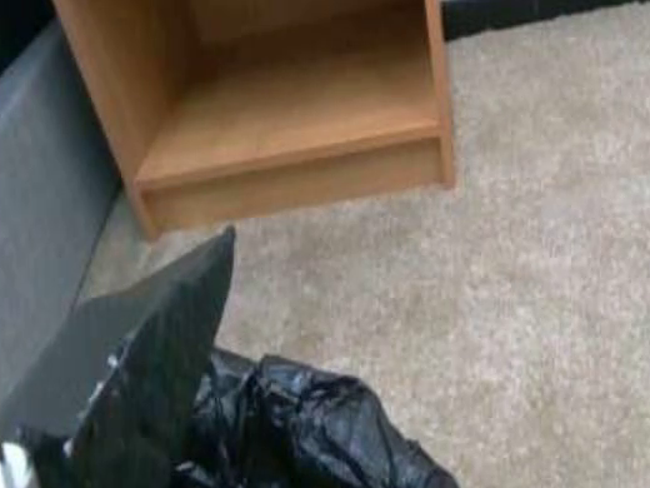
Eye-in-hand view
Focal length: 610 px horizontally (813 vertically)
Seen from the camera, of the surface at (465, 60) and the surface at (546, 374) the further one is the surface at (465, 60).
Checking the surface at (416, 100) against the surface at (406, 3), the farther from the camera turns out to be the surface at (406, 3).
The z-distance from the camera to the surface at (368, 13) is 94.4 centimeters.
